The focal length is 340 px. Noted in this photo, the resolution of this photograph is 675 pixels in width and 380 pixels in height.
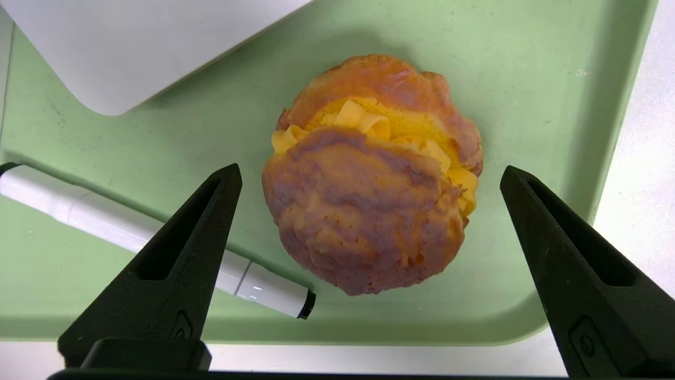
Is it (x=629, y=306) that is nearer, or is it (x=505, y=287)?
(x=629, y=306)

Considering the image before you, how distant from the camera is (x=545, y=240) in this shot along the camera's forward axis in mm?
91

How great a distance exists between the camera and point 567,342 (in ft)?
0.266

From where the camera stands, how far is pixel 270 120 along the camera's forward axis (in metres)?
0.139

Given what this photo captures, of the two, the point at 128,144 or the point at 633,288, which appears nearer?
the point at 633,288

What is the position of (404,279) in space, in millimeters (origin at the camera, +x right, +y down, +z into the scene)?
(19, 25, 99)

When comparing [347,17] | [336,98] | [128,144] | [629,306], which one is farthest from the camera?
[128,144]

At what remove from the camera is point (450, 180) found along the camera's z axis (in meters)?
0.103

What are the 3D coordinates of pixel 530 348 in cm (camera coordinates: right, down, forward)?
(10.2, 8.4, 18.2)

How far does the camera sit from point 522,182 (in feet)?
0.347

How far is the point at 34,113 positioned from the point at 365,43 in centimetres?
14.3

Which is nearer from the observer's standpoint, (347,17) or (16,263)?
(347,17)

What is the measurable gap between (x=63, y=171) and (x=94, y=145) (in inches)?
0.93

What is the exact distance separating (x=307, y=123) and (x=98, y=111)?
0.256ft

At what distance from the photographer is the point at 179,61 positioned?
104mm

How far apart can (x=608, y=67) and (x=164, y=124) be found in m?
0.171

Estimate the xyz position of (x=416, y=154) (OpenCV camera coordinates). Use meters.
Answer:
(0.020, -0.010, 0.091)

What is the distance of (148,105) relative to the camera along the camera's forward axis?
140 millimetres

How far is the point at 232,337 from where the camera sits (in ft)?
0.607

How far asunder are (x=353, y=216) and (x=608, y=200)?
12.2cm

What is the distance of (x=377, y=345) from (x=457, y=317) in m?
0.044

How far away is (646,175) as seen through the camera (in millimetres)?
138

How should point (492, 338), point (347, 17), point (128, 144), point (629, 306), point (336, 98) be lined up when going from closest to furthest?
1. point (629, 306)
2. point (336, 98)
3. point (347, 17)
4. point (128, 144)
5. point (492, 338)
